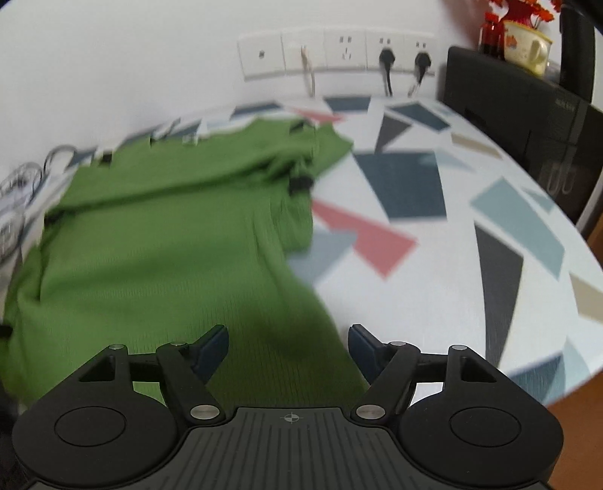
What depth does the camera see the point at (50,311) at?
[a] 11.5 centimetres
[b] 34.1 centimetres
[c] 19.8 centimetres
[c]
Which is at less depth: the point at (65,360) or the point at (410,367)?
[a] the point at (410,367)
[b] the point at (65,360)
[a]
Tell which is farther away: the point at (413,42) or the point at (429,297).
[a] the point at (413,42)
[b] the point at (429,297)
[a]
From the viewpoint of this shot, is the point at (249,188) under 39 centimetres away?
[a] Yes
[b] No
[a]
I want to know how far the point at (109,68) is from the camera.
[a] 27.0 centimetres
[b] 41.5 centimetres
[b]
What is the Euclidean distance between the point at (429,297) and the point at (109,68)?
[a] 70.8 centimetres
[b] 107.0 centimetres
[a]
